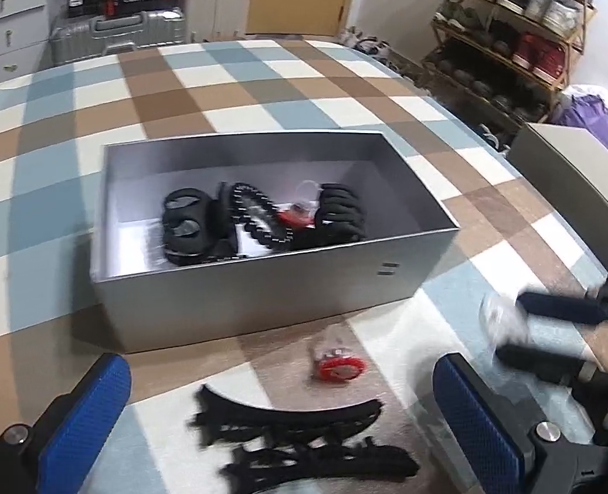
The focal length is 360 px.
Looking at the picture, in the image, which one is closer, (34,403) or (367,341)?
(34,403)

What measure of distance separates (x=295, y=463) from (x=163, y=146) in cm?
18.0

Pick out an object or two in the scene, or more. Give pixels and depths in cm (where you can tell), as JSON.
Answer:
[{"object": "badge", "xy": [501, 319], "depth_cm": 16.5}, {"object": "beaded bracelet", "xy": [261, 217]}, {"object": "grey open box", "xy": [258, 290], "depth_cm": 16.1}, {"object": "black hair clip", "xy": [299, 435], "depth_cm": 15.4}, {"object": "shoe rack", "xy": [510, 14], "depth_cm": 107.1}, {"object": "grey box lid", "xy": [592, 184]}]

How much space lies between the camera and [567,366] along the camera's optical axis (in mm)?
123

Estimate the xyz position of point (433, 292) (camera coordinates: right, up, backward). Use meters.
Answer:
(0.090, -0.031, -0.239)

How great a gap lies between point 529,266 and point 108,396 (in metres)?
0.33

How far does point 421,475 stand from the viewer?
0.503ft

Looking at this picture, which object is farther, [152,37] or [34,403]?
[152,37]

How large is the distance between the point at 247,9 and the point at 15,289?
4.960ft

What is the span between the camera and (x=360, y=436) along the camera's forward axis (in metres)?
0.16

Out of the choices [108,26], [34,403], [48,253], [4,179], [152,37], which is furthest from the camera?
[152,37]

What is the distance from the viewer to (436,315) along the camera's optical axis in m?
0.23

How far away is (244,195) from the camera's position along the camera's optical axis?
22.6cm

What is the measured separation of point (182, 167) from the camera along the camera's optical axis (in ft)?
0.68

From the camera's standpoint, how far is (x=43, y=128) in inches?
10.97

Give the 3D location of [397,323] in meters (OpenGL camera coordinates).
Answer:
(0.058, -0.047, -0.216)

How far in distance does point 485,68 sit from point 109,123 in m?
1.59

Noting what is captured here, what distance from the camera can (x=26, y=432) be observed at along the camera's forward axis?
5.6 cm
